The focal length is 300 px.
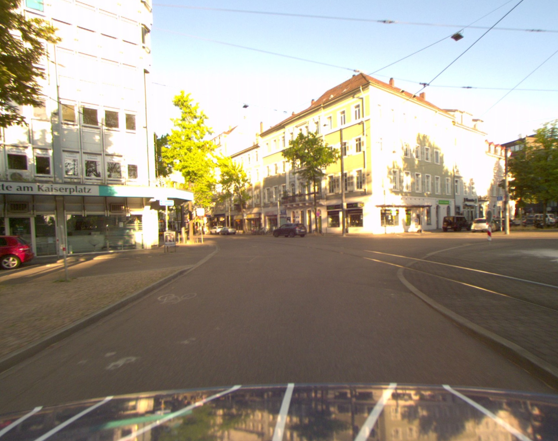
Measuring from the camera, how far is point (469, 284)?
305 inches

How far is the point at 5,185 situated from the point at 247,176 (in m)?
37.6

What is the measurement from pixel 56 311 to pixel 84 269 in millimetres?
7703

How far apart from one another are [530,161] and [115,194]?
3822 centimetres

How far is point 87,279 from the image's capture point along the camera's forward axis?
416 inches

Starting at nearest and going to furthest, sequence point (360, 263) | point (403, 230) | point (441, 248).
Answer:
1. point (360, 263)
2. point (441, 248)
3. point (403, 230)

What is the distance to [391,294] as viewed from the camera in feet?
23.1

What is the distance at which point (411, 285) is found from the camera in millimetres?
7852

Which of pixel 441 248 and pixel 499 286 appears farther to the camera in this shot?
pixel 441 248

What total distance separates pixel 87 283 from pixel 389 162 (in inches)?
1339

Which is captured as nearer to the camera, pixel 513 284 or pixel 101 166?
pixel 513 284

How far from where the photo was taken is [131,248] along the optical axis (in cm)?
2025

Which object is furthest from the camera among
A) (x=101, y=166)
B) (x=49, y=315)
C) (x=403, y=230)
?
(x=403, y=230)

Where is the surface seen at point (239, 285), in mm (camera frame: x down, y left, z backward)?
(1809, 1063, -8402)

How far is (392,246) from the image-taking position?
17.5 m

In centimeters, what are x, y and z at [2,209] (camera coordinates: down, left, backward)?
(-54, 1473, -1688)

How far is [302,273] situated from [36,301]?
23.9 feet

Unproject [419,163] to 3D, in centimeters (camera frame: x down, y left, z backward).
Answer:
(-763, -1884, -3989)

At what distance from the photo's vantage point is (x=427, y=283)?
26.4ft

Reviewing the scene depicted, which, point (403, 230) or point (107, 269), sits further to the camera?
point (403, 230)

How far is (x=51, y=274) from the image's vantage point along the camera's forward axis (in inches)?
479

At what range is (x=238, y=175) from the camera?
162 ft

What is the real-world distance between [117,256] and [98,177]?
27.4 ft
